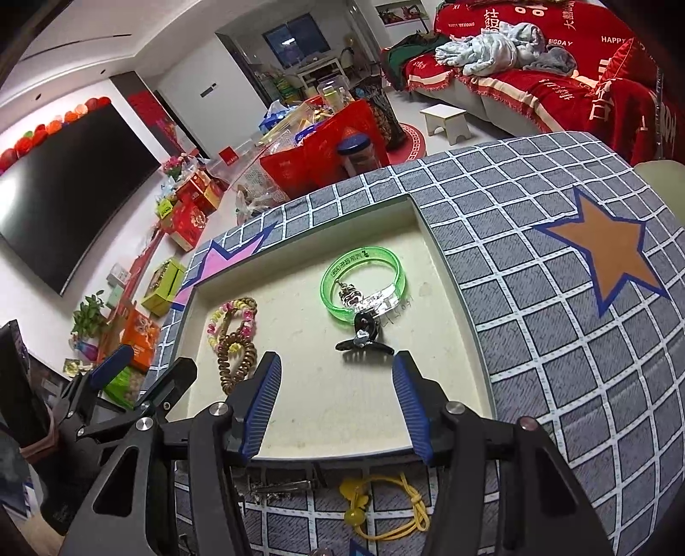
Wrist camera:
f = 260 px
**Is the distance from the camera to the spot at pixel x=165, y=223 smaller than the distance from the camera to the spot at pixel x=175, y=449? Yes or no?**
No

**By how much does the camera's distance to the spot at pixel x=305, y=312 exceed its distance to the spot at pixel x=473, y=371 (millimetres)? Number only.**
93

**Compare the spot at pixel x=454, y=226 with the spot at pixel x=129, y=178: which one is closer to the camera?**
spot at pixel x=454, y=226

**What distance is the spot at pixel x=266, y=514 from the camera at (millimetres)? Number only.**
145

